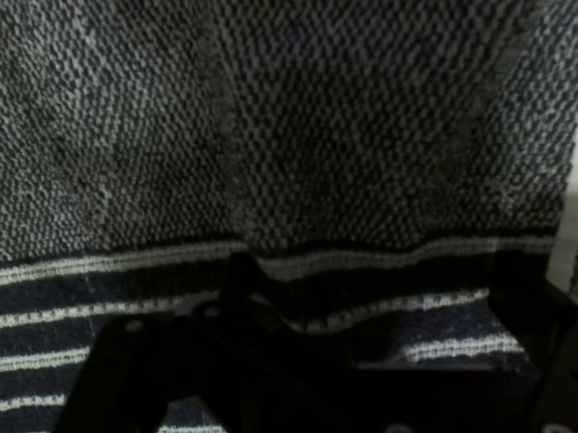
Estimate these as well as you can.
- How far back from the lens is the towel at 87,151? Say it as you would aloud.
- one hundred sixty-six millimetres
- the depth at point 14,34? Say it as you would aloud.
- one hundred sixty-one millimetres
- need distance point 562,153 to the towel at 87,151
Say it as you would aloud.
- one hundred sixty-nine millimetres
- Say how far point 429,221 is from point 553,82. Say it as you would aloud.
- sixty-one millimetres
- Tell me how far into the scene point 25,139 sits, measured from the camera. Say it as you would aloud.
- one hundred seventy-one millimetres
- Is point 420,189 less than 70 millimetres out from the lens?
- no
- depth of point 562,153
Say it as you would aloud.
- one hundred fifty millimetres
